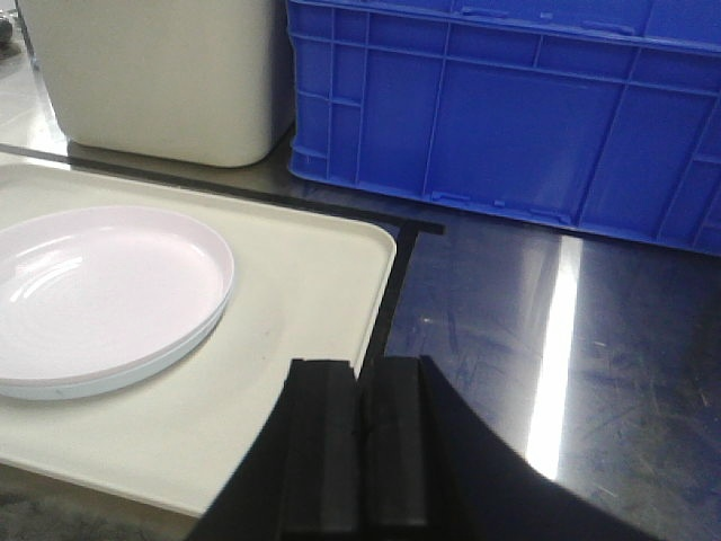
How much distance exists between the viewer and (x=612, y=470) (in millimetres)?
303

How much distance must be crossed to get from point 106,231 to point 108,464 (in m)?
0.207

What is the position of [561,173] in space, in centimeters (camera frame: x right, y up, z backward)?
(16.9, 6.6, -46.9)

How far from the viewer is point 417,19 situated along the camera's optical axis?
43.2 centimetres

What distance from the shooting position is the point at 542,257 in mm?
458

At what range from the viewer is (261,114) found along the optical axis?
53.0 cm

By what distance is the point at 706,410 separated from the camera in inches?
13.37

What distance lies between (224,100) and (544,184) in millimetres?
293

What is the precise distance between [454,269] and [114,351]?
248 millimetres

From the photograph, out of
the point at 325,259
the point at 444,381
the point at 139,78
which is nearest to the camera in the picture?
the point at 444,381

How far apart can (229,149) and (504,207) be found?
0.869ft

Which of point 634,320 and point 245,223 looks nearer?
point 634,320

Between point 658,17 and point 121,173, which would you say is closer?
point 658,17

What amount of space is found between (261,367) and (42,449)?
0.395ft

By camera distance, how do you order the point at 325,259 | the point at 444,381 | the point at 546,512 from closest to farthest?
1. the point at 546,512
2. the point at 444,381
3. the point at 325,259

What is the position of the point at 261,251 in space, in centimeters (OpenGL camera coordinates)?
(-7.8, 0.0, -44.0)

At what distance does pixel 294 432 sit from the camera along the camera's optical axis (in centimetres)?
9.0

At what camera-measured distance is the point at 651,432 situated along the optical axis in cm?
32.4

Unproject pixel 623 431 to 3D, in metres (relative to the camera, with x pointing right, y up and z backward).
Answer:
(0.152, -0.103, -0.324)

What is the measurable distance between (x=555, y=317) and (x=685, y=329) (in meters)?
0.090

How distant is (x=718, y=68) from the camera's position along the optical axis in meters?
0.397

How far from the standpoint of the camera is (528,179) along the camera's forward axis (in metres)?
0.480

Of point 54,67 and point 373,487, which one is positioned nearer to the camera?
point 373,487
